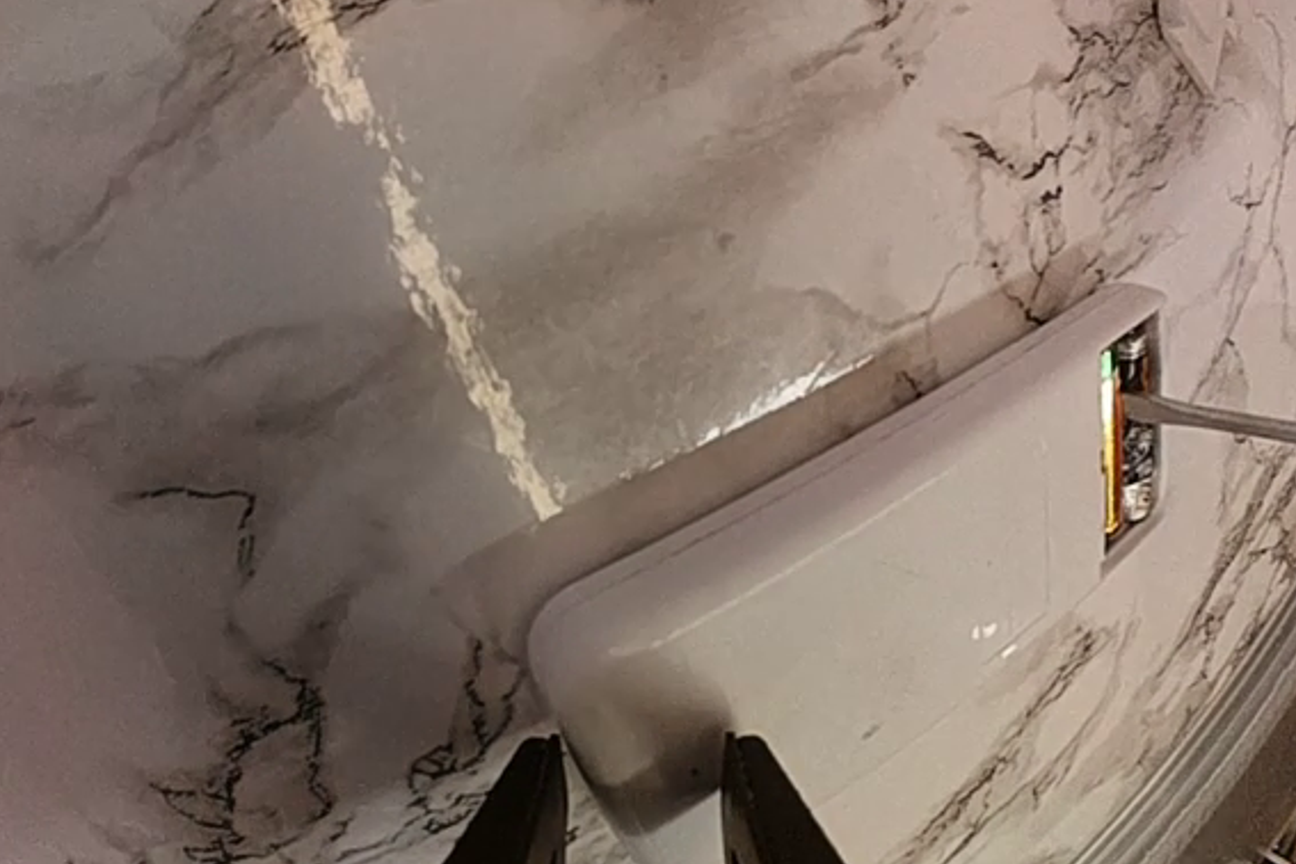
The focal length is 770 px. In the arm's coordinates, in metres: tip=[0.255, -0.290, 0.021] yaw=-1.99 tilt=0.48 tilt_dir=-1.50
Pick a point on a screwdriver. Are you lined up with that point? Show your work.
Screwdriver: at (1141, 405)
Where the gripper would land: (644, 771)
Error right in the image ≈ 0.104 m
Error up in the image ≈ 0.037 m
Image right, in the arm's axes = (cos(yaw), sin(yaw)) = (cos(-1.99), sin(-1.99)) = (-0.407, -0.913)
Image up, in the arm's axes = (-sin(yaw), cos(yaw)) = (0.913, -0.407)
Move = error right × image right + error up × image up = 0.104 × (-0.407, -0.913) + 0.037 × (0.913, -0.407) = (-0.009, -0.110) m
Target = tip + move = (0.255, -0.290) + (-0.009, -0.110) = (0.246, -0.400) m
Length of the move = √((-0.009)² + (-0.110)²) = 0.110 m
Lined up (within 0.02 m)? 0.110 ≥ 0.02, so no
